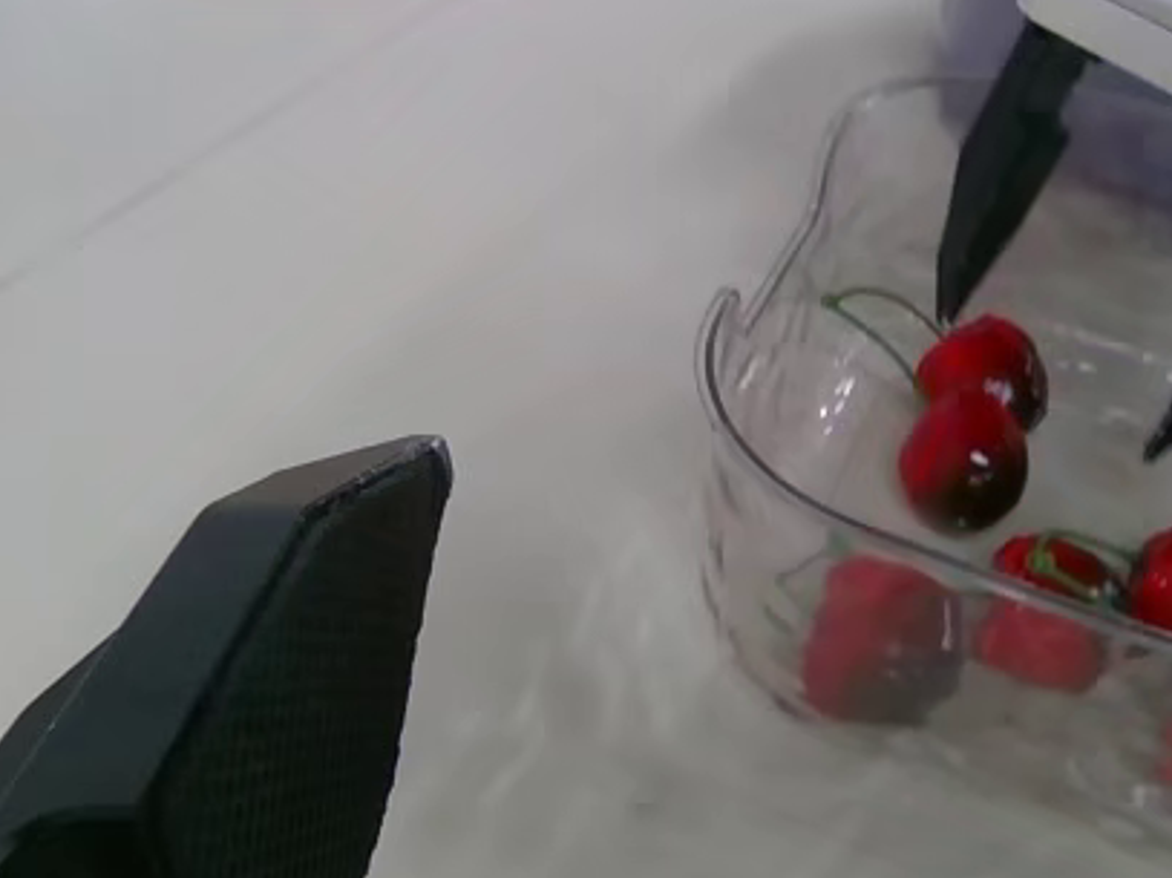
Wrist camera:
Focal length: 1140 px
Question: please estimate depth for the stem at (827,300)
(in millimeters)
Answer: approximately 313 millimeters

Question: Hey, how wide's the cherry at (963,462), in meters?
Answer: approximately 0.03 meters

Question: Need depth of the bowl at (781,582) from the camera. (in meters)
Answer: approximately 0.23 meters

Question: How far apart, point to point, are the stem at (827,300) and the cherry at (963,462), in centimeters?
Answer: approximately 8 centimeters

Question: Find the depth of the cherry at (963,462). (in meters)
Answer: approximately 0.25 meters

